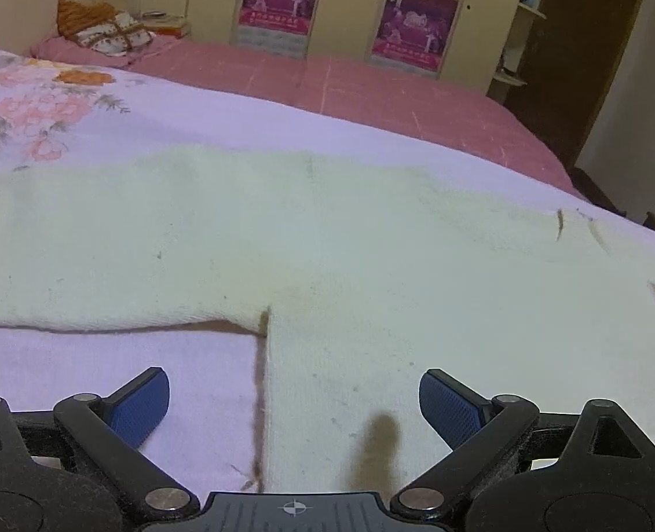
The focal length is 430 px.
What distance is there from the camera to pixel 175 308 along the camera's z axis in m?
0.182

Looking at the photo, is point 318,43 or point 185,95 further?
point 318,43

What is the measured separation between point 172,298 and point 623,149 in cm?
341.5

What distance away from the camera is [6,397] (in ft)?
0.417

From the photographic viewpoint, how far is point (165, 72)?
1283 mm

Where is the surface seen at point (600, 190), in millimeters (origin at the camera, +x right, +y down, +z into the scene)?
(2114, -582, 2853)

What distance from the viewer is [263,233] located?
0.766 ft

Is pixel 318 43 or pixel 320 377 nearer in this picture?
pixel 320 377

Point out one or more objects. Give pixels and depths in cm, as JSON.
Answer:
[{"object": "pale cream knitted garment", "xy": [237, 227], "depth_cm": 23.1}, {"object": "pink bedspread", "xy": [352, 84], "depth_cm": 142.1}]

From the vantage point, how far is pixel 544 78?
8.597 feet

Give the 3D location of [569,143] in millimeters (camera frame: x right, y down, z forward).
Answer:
(1901, -951, 2940)

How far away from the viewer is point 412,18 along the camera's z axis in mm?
2046

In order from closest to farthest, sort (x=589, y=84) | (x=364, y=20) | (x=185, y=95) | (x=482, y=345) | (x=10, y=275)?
(x=10, y=275) < (x=482, y=345) < (x=185, y=95) < (x=364, y=20) < (x=589, y=84)

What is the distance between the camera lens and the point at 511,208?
0.348 meters

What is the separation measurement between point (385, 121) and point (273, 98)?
0.353 metres

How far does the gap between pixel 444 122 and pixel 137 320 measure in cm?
136.7

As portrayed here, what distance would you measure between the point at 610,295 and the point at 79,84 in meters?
0.478

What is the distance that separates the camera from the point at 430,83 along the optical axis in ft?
5.805
